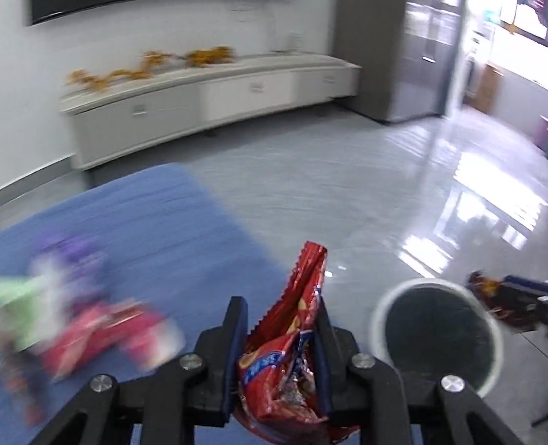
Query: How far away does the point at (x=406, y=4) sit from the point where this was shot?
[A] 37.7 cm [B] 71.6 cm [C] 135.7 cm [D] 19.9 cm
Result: C
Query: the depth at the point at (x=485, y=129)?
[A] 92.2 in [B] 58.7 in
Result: A
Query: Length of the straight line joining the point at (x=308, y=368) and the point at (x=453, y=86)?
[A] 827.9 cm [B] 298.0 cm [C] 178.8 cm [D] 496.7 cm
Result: B
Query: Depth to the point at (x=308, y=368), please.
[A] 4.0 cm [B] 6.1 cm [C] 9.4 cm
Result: C
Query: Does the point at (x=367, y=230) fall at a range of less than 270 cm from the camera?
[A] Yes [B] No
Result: A
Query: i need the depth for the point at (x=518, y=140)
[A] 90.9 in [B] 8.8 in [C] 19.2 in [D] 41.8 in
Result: A
